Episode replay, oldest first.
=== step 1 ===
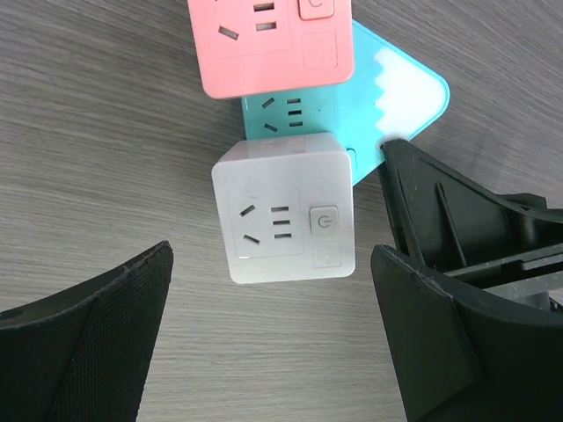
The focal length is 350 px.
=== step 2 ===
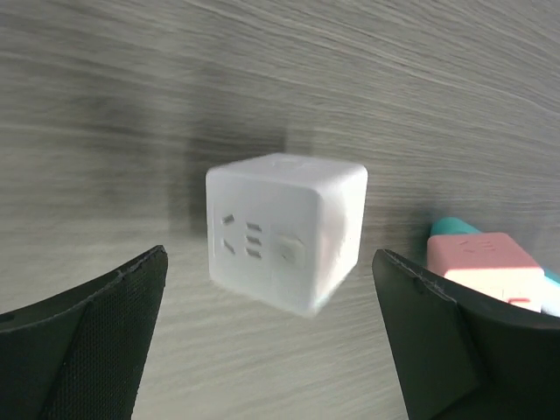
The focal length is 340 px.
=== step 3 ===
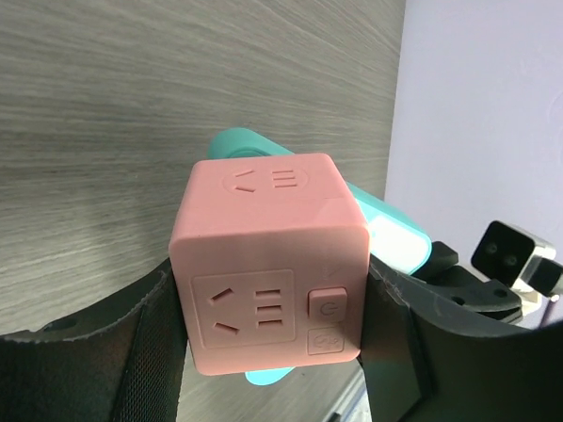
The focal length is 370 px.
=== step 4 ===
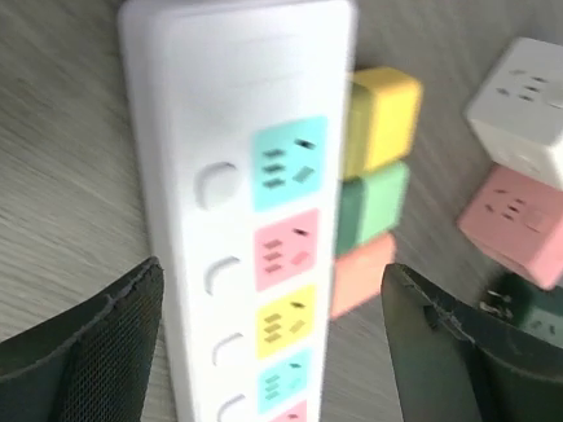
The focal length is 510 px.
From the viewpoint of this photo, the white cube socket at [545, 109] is 10.7 inches away.
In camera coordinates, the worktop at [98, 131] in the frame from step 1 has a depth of 7.6 inches.
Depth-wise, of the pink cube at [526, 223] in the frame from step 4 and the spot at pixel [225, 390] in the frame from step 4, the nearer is the spot at pixel [225, 390] in the frame from step 4.
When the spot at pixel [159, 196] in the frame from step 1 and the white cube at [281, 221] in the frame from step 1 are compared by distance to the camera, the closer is the white cube at [281, 221] in the frame from step 1.
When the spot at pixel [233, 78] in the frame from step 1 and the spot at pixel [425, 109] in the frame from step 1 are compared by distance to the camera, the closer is the spot at pixel [233, 78] in the frame from step 1.
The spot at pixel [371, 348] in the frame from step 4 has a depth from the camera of 14.5 inches.
